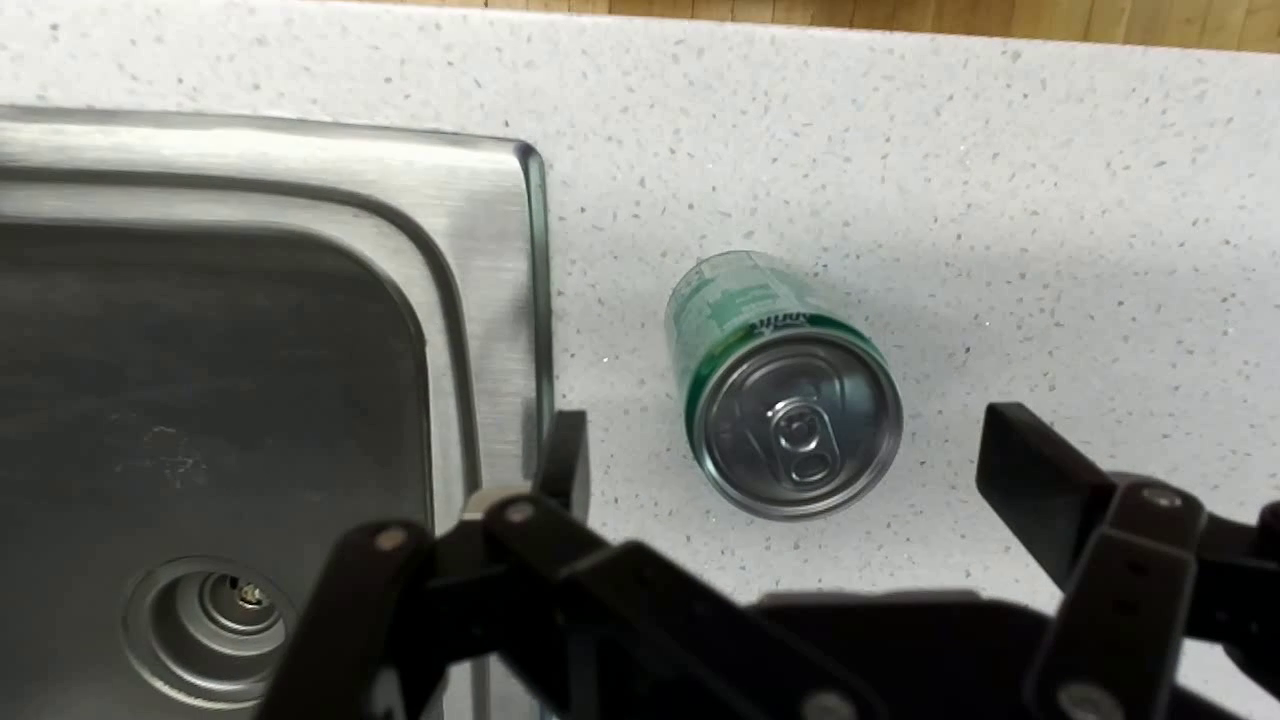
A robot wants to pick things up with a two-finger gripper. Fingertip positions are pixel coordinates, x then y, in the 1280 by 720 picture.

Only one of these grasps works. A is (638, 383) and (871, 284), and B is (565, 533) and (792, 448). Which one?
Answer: A

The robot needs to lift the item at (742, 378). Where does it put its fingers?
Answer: [[660, 447], [893, 319]]

